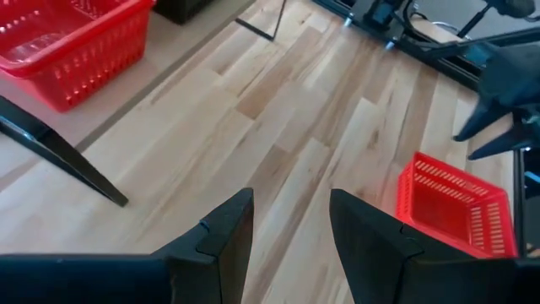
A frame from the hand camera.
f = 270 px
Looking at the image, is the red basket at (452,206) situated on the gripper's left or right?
right

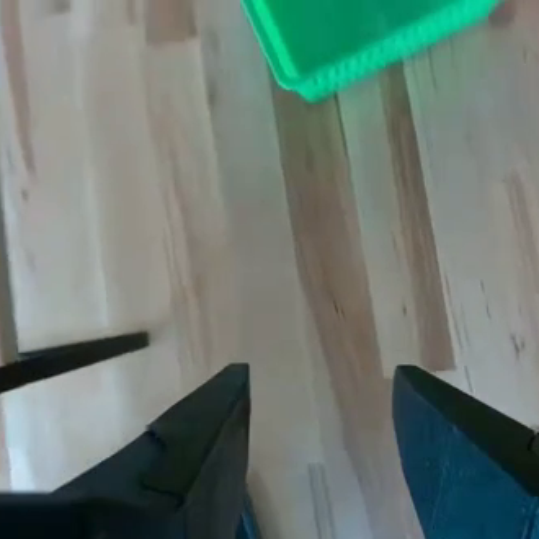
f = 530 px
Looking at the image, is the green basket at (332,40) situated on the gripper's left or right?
right

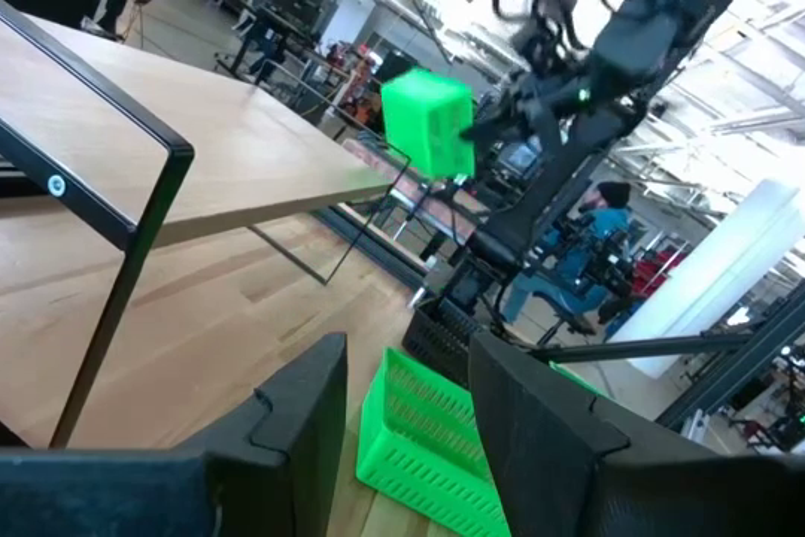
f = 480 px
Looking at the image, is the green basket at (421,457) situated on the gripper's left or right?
right

